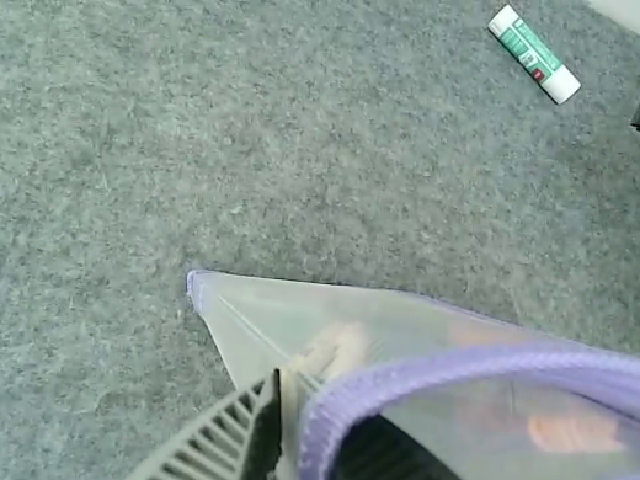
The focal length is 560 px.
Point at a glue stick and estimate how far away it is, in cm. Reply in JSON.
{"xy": [534, 54], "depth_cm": 34.9}
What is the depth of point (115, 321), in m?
0.24
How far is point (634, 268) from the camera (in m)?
0.37
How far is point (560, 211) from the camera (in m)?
0.35
